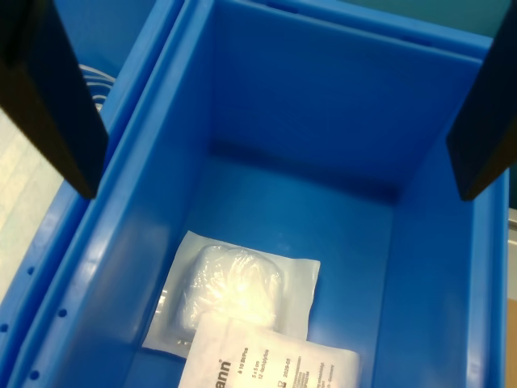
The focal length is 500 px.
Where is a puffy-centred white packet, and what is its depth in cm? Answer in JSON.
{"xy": [262, 288], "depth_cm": 26.7}
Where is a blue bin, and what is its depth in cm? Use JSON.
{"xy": [289, 124], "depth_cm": 29.9}
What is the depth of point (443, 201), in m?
0.24
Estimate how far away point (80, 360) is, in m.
0.18
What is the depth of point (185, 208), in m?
0.30
